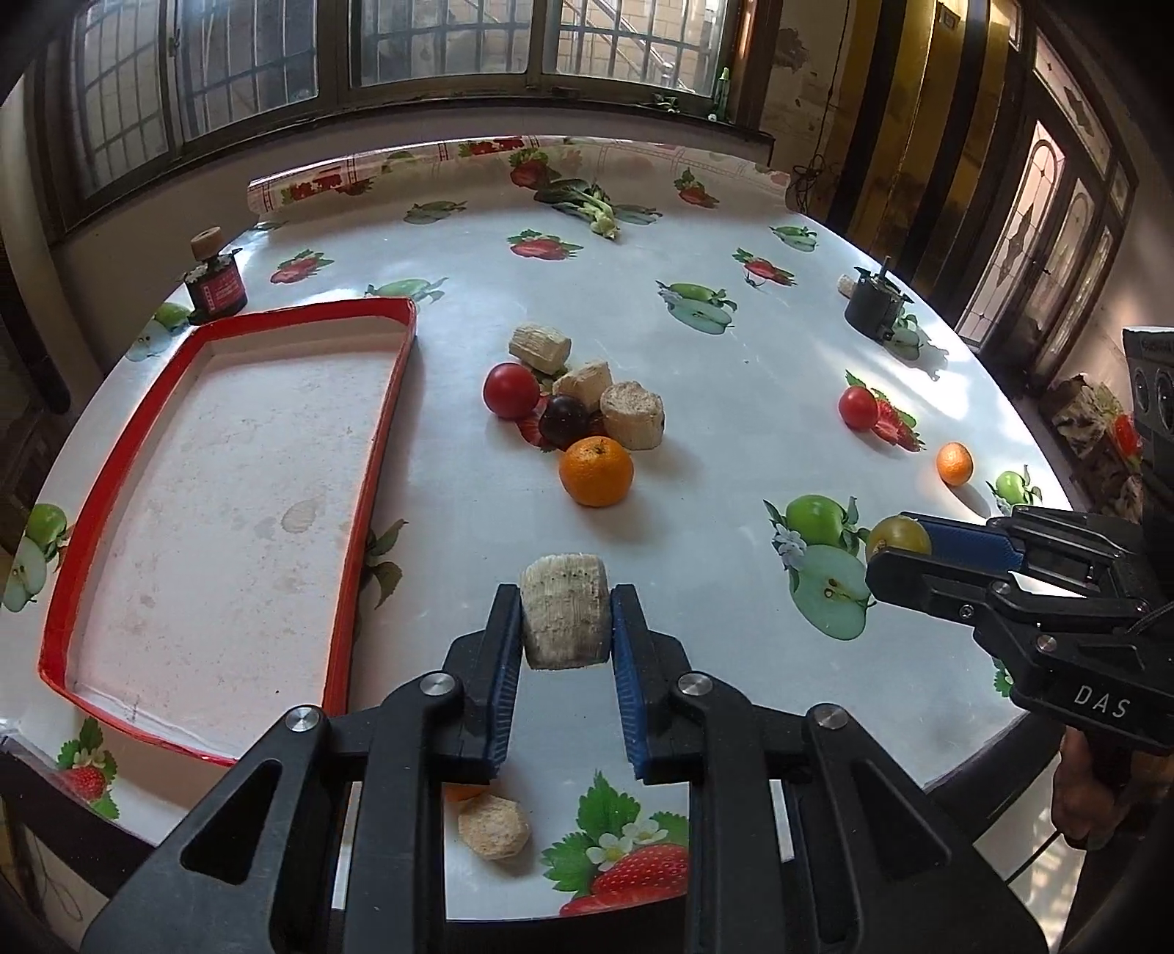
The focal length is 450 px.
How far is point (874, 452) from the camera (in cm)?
27.5
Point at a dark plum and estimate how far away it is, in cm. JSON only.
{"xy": [563, 419], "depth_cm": 23.7}
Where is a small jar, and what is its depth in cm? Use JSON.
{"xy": [215, 283], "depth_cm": 29.8}
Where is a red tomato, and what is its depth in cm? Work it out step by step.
Position in the image: (511, 391)
Edges: (482, 392), (541, 392)
Apparent span = 541 - 482 = 59 px
Real span ≈ 3.3 cm
Distance from the camera = focal length × real span / apparent span = 450 × 3.3 / 59 = 25.2 cm
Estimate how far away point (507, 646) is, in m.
0.10
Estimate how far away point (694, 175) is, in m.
0.60
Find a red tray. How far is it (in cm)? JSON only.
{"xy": [221, 507], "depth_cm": 20.2}
